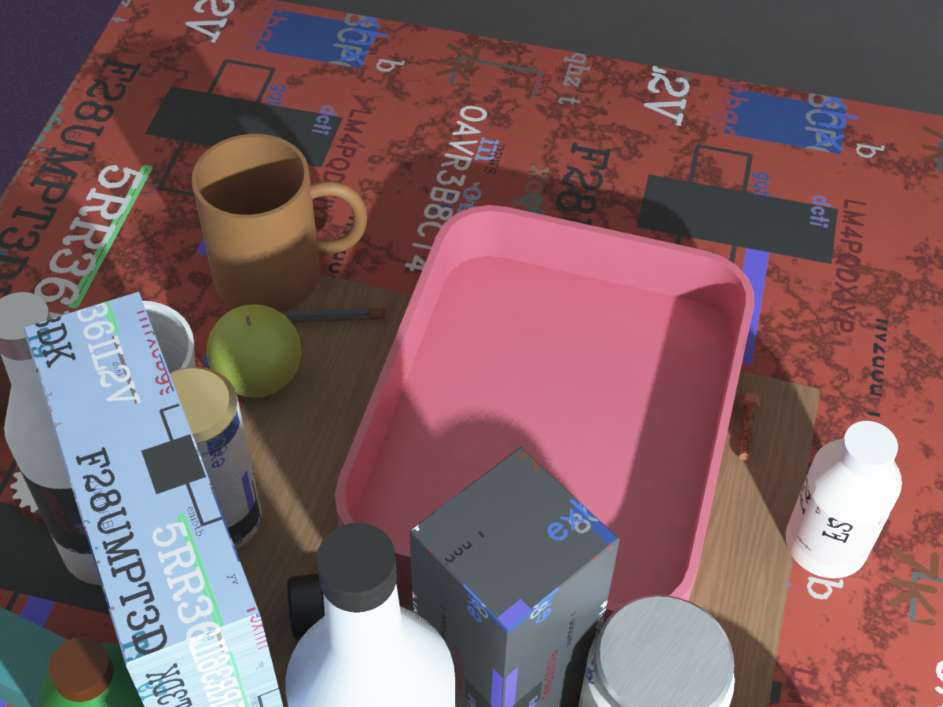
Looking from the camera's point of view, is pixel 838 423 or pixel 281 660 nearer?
pixel 281 660

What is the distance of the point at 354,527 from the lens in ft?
1.748

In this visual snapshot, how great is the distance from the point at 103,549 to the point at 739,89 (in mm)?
737

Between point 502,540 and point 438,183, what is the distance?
46.8cm

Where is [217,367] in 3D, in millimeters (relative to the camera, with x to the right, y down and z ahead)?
(-166, 9, 901)

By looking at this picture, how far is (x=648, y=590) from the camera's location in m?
0.848

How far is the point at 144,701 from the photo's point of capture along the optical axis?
21.84 inches

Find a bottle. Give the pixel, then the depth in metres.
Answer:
[88,676], 0.694 metres

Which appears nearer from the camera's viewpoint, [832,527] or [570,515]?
[570,515]

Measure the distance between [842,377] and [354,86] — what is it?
45.4 centimetres

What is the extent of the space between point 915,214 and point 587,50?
298mm

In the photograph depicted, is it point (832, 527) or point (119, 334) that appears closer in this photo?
point (119, 334)

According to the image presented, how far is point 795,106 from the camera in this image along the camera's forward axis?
111.1cm

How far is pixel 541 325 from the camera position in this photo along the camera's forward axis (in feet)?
3.183

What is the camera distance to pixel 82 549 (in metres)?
0.813

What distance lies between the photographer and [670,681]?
2.239 ft

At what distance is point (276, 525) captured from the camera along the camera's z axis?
0.876 meters

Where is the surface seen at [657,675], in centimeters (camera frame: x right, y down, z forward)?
(9.2, 16.0, 68.4)

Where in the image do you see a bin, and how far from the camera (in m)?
[559,386], 0.939 m
